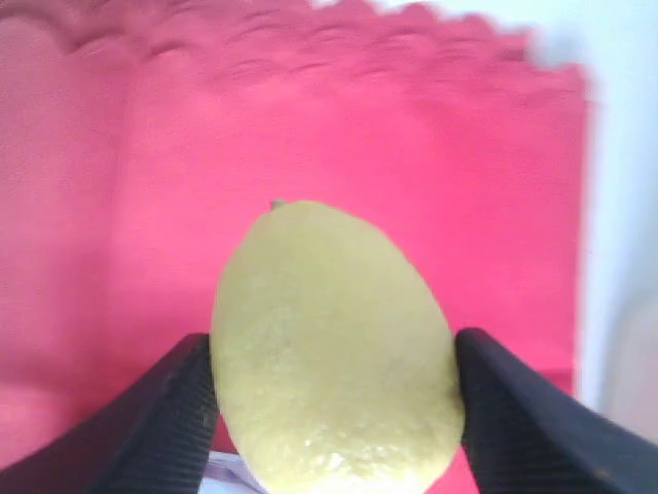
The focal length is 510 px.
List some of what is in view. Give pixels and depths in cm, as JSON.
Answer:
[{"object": "lemon", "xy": [334, 310], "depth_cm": 10.6}]

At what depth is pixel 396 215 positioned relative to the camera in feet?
0.957

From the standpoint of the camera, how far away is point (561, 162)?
0.316 meters

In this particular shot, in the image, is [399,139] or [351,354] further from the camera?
[399,139]

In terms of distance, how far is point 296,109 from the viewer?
27.7 centimetres

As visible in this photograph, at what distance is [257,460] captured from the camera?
104mm

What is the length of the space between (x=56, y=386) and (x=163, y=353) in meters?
0.051

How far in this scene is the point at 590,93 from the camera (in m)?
0.332

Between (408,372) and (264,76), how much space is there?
0.678 ft

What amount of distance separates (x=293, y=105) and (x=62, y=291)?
0.150 m

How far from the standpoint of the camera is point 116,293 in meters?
0.255

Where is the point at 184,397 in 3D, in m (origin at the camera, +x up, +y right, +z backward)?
(-0.032, -0.027, -0.096)

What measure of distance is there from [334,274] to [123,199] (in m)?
0.180

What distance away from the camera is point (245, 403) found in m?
0.106

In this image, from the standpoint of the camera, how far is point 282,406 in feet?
0.335

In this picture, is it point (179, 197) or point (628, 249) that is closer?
point (179, 197)

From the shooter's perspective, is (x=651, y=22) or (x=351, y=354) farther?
(x=651, y=22)

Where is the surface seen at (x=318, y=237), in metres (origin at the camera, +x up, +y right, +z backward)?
(-0.002, -0.002, -0.116)
